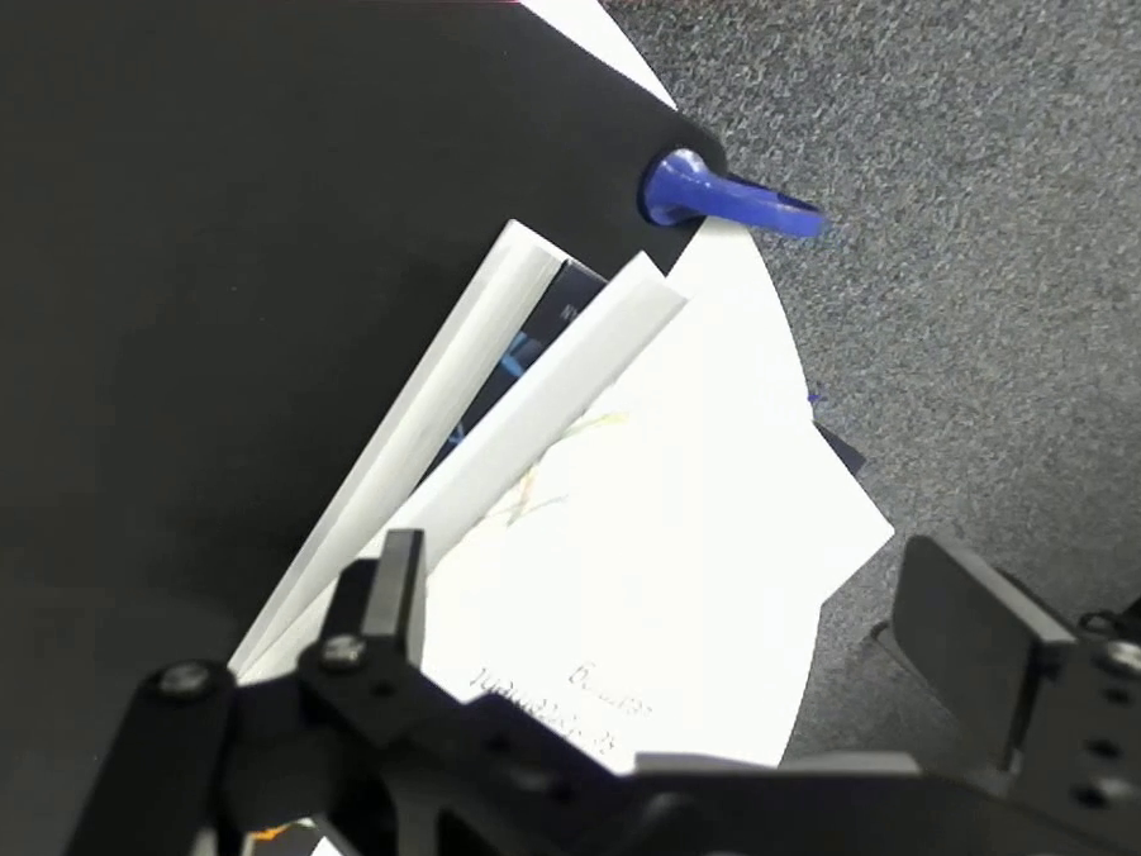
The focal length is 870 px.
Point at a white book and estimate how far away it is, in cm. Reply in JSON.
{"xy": [519, 267], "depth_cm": 32.4}
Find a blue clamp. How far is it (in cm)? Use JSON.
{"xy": [688, 194], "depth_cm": 33.8}
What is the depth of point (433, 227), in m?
0.314
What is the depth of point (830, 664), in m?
2.058
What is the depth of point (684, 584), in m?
0.336
